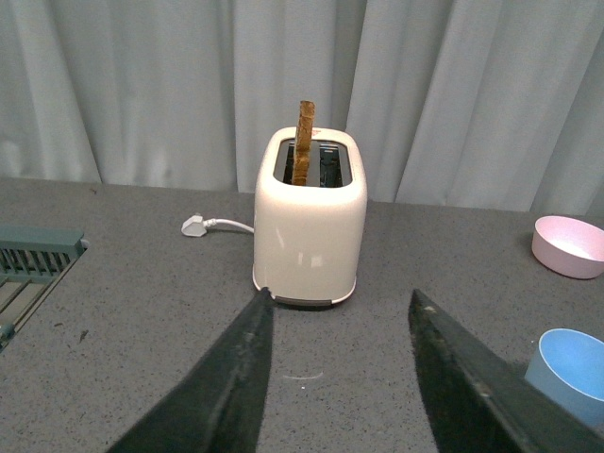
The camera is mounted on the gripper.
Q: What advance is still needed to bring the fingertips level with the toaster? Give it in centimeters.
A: The toaster: 27.6cm.
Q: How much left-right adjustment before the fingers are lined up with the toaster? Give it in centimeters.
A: From here, 0.2cm to the left.
